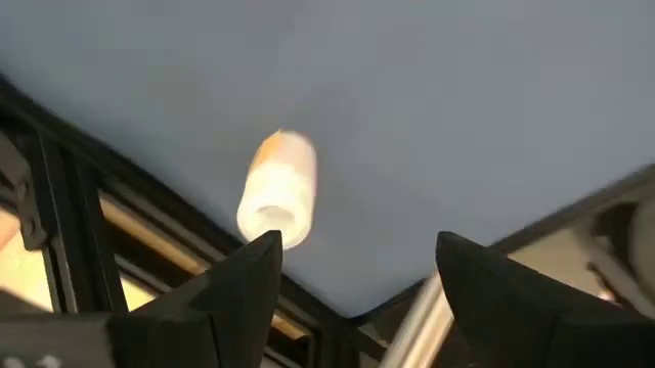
fingertips to the pale-capped bottle along approach axis ... 33 millimeters
the pale-capped bottle L-R distance from jaws ... 33 millimeters to the left
approach-axis distance from fingertips to the black metal rail ... 41 millimeters
the black metal rail offset from gripper (L/R) ... 135 millimeters to the left
